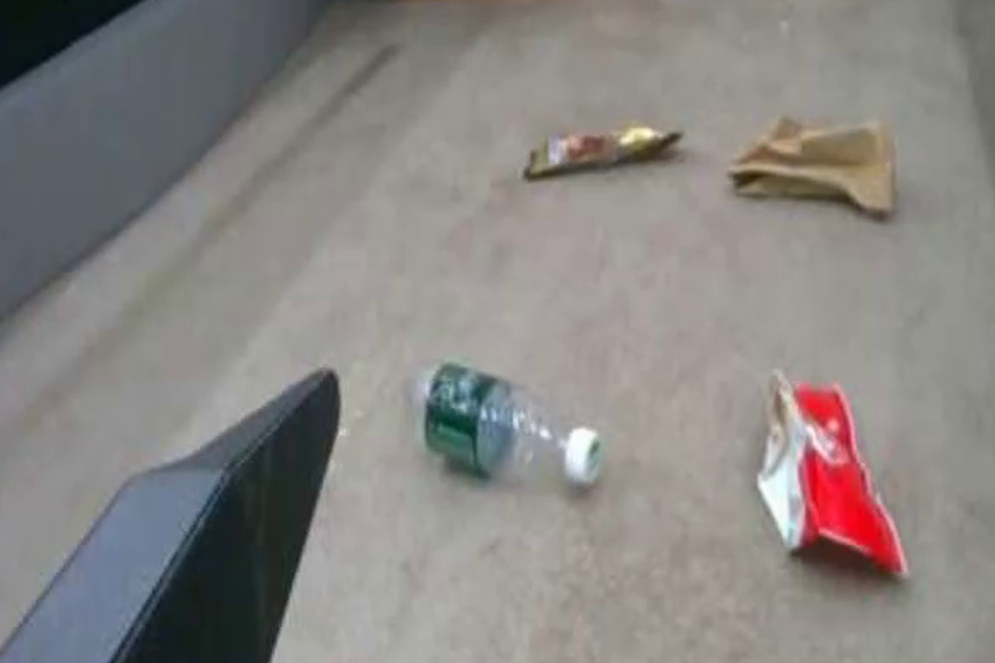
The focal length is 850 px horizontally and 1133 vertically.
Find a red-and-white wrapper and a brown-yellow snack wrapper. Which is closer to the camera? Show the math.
Red-and-white wrapper: at (830, 491), depth ≈ 59.3 cm
Brown-yellow snack wrapper: at (602, 149), depth ≈ 108.5 cm
Compare the depths: 59.3 < 108.5
Closer to the camera: red-and-white wrapper
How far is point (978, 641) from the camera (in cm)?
54.7
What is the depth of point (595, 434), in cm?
67.2
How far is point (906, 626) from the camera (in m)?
0.561
